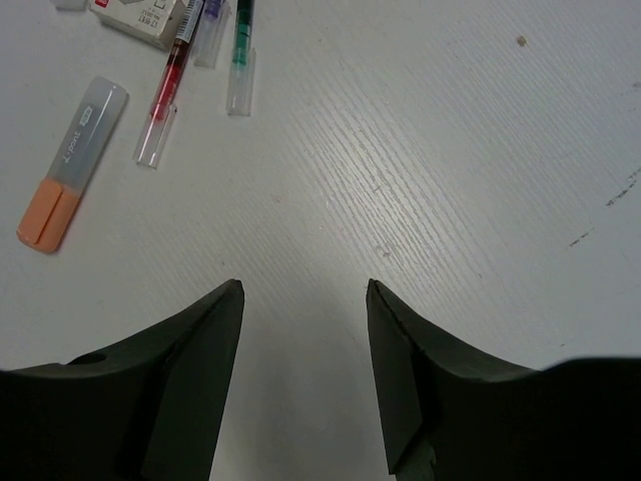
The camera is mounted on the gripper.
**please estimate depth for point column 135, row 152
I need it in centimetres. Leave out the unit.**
25.0

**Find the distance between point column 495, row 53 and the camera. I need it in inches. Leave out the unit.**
9.5

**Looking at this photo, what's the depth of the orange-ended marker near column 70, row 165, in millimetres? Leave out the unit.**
246

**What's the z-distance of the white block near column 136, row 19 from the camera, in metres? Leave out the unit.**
0.246

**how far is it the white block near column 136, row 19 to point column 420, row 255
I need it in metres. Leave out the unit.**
0.232

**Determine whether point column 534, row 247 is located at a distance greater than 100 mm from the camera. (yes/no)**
Yes.

